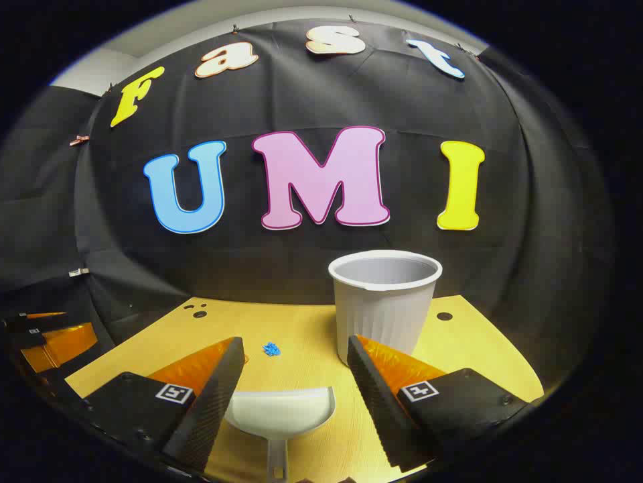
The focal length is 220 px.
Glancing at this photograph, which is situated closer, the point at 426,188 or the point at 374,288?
the point at 374,288

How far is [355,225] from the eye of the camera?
24.71 inches

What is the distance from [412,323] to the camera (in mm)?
339

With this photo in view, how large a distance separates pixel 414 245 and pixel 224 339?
0.65 meters

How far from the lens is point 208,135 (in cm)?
56.2

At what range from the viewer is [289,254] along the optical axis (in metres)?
0.66

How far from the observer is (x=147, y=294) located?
633mm

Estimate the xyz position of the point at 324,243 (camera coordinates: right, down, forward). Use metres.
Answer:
(0.010, 0.008, 0.648)

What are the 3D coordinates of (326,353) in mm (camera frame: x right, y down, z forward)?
(20, 306, 453)

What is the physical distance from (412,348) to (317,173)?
56.6 centimetres

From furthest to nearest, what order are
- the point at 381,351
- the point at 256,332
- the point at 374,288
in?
1. the point at 256,332
2. the point at 374,288
3. the point at 381,351

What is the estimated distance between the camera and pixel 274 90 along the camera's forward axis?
1.722 feet

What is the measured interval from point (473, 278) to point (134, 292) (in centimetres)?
132.6

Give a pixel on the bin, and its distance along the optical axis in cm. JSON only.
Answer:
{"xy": [384, 302], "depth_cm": 32.6}

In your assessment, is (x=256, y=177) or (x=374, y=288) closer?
(x=374, y=288)

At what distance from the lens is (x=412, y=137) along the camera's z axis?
555mm

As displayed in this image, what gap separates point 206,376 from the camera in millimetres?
77

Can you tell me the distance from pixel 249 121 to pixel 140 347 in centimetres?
85.5

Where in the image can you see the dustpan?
(280, 410)
